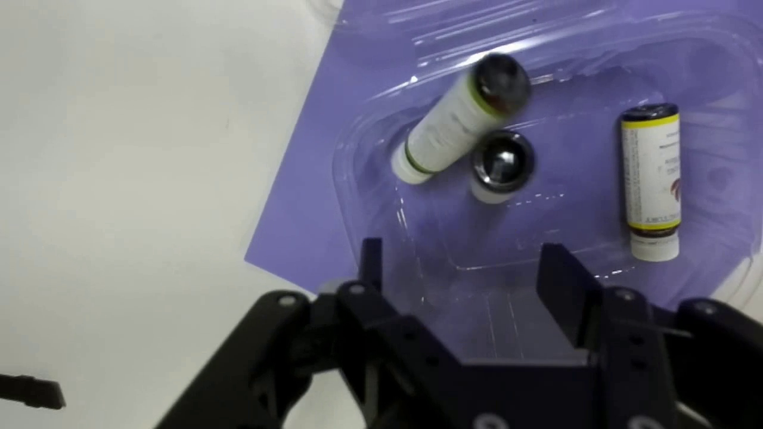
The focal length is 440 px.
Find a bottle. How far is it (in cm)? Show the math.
Pixel: (653, 173)
Edges: (649, 104), (655, 262)
Size in the image = sqrt((655 - 649)**2 + (262 - 104)**2) = 158 px
Physical size ~ 8.2 cm
Distance = focal length * physical size / size in the image = 440 * 8.2 / 158 = 22.8 cm
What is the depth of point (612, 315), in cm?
10.8
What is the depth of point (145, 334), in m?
0.34
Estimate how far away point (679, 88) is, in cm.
22.0
